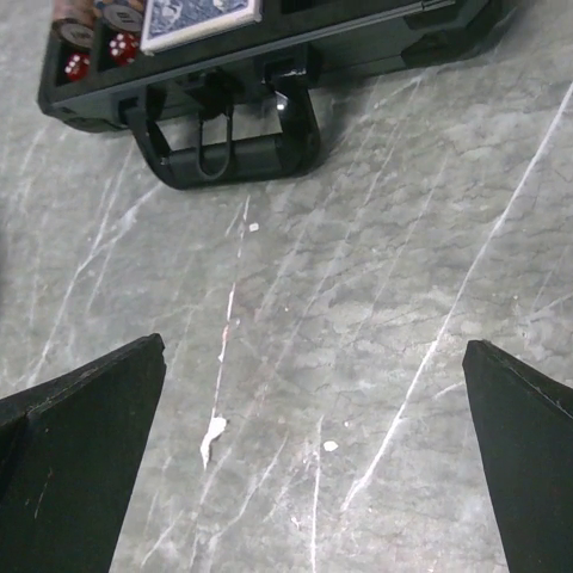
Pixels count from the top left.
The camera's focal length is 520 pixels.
the black case seen at (324, 42) forward separation from the gripper tips along the approach axis (cm)	18.8
side offset from the jaws to the black case seen at (324, 42) (cm; use signs: + is right)	0.1
